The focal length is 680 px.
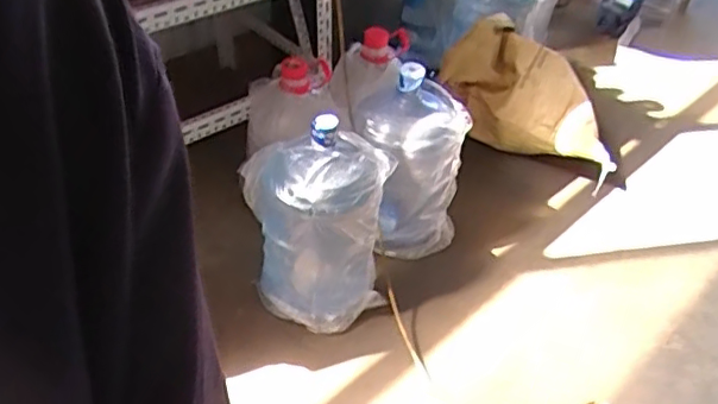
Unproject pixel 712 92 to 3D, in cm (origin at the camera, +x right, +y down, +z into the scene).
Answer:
(109.4, -34.0, 210.8)

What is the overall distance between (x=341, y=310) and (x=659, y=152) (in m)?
1.05

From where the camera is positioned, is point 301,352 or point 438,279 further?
point 438,279

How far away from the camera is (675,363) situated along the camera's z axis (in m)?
1.51

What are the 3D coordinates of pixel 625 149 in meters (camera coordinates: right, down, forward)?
(0.748, -0.148, 1.910)

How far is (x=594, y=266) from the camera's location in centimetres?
164.2

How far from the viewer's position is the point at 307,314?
5.064 feet

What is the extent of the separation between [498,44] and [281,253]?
2.834ft

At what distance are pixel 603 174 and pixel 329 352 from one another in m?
0.86

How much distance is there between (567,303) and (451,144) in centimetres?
45.5

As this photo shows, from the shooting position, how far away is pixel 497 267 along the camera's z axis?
5.670 ft

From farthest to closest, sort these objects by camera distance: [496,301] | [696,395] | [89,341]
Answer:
1. [496,301]
2. [696,395]
3. [89,341]

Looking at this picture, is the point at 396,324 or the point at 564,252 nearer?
the point at 396,324

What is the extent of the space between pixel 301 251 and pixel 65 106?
129.0 centimetres

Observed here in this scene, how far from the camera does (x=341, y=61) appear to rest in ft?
5.38

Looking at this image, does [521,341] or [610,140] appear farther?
[610,140]

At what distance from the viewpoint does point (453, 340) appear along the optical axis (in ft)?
5.16

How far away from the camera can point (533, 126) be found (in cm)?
182.6

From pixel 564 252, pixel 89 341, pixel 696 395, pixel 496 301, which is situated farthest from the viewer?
pixel 564 252

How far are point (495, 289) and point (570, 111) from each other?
49.2 cm

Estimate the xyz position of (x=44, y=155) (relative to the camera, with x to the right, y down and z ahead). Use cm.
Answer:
(-7.5, -1.1, 16.3)

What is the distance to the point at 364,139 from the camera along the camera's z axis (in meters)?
1.47

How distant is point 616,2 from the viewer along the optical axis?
7.161 ft
